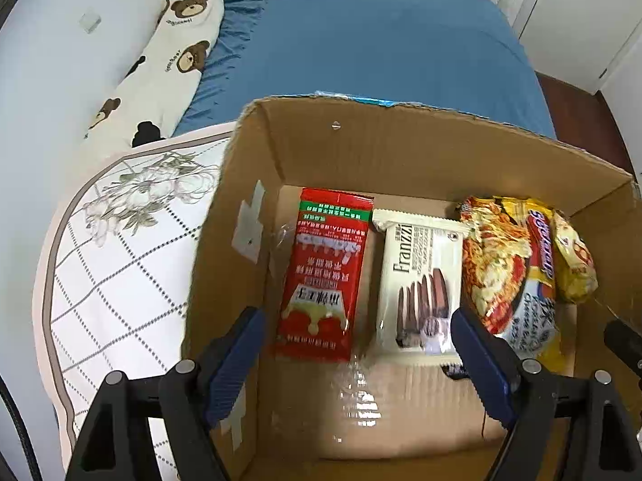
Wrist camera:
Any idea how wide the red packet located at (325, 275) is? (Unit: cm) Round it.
Just about 5cm.
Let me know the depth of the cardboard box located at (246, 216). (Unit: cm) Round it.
I'd say 15cm.
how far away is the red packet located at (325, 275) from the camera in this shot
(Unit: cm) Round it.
About 19cm from the camera.
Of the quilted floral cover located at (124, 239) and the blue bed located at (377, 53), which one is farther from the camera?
I think the blue bed.
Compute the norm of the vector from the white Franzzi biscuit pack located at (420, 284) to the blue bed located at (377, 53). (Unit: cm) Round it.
Somewhere around 74cm.
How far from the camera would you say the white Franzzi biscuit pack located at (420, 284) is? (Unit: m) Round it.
It's roughly 0.18m from the lens.
